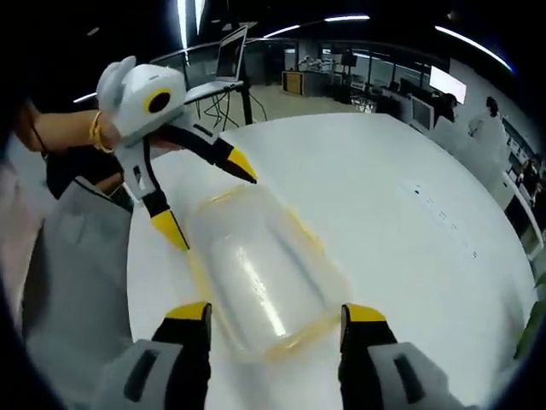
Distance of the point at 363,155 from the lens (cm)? Looks like 40.0 centimetres.
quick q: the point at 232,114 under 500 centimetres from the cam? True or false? True
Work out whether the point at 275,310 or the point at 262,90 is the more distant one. The point at 262,90, by depth.
